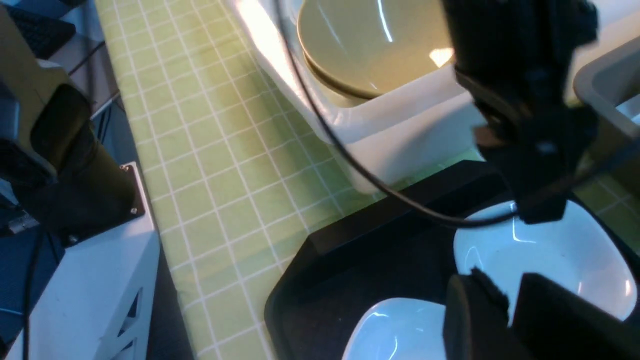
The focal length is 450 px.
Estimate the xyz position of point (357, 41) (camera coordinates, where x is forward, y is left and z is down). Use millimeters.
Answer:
(558, -35, -181)

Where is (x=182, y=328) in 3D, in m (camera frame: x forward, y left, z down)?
(0.438, 0.141, 0.135)

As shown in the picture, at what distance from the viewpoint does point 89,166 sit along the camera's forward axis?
457 millimetres

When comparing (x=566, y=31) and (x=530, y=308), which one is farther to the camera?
(x=566, y=31)

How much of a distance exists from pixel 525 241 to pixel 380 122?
0.180 metres

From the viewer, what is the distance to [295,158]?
52.2cm

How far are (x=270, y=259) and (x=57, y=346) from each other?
0.261 m

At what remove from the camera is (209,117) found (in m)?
0.583

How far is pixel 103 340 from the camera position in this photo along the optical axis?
0.505 m

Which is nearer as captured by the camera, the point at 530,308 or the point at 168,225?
the point at 530,308

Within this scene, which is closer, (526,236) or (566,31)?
(566,31)

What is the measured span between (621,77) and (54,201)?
559mm

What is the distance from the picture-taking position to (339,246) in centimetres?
41.3

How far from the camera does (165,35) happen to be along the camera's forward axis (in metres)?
0.704

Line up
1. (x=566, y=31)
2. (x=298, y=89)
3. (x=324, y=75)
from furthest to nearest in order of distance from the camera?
(x=324, y=75) → (x=298, y=89) → (x=566, y=31)

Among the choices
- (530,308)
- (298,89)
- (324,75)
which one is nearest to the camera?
(530,308)

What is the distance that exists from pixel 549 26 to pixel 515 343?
17.8 centimetres

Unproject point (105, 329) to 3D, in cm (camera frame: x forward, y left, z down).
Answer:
(50.1, 24.6, 15.6)

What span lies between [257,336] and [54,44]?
91.3 cm

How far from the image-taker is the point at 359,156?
0.411 meters

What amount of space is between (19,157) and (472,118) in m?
0.413

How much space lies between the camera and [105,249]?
0.505 metres

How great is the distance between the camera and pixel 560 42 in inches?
8.39
